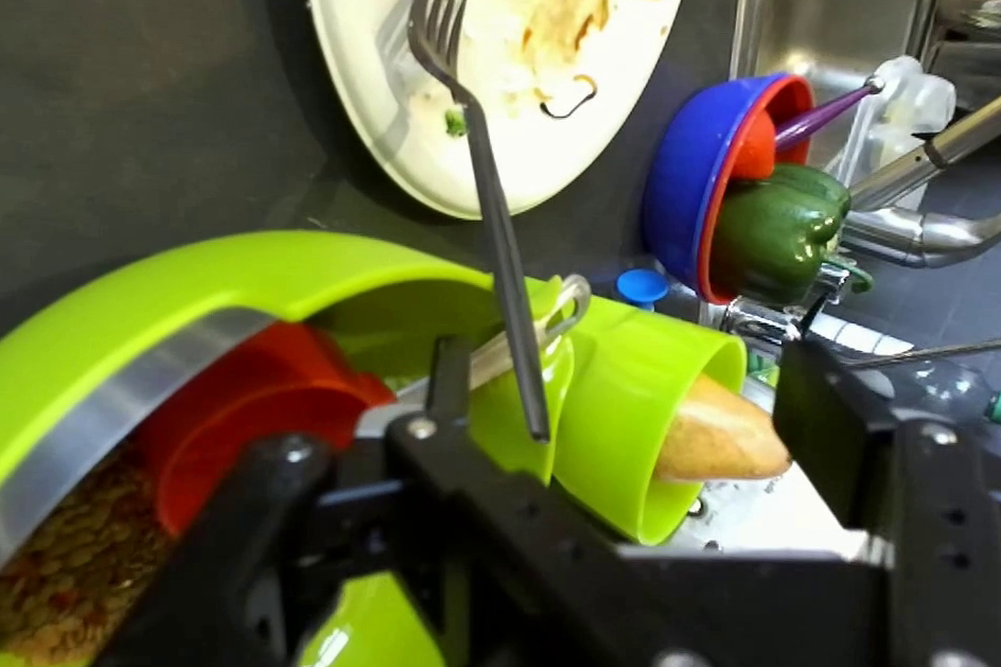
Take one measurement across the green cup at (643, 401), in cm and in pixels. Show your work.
Actual span ≈ 7.9 cm
Edge pixels: (608, 521), (668, 317)
Span in pixels = sqrt((668 - 608)^2 + (521 - 317)^2) = 213 px
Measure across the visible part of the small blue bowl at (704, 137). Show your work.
Actual span ≈ 11.6 cm
Edge pixels: (671, 274), (755, 78)
Span in pixels = sqrt((755 - 671)^2 + (274 - 78)^2) = 213 px
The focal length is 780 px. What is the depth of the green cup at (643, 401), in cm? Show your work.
Depth = focal length * actual span / span in pixels = 780 * 7.9 / 213 = 28.9 cm
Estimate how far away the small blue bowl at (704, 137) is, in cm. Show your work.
Depth = focal length * actual span / span in pixels = 780 * 11.6 / 213 = 42.5 cm
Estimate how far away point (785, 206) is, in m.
0.435
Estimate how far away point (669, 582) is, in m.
0.088
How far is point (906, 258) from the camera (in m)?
0.736
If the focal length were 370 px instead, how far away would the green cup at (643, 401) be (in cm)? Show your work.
Depth = focal length * actual span / span in pixels = 370 * 7.9 / 213 = 13.7 cm
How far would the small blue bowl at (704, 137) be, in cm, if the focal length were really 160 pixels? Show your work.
Depth = focal length * actual span / span in pixels = 160 * 11.6 / 213 = 8.7 cm
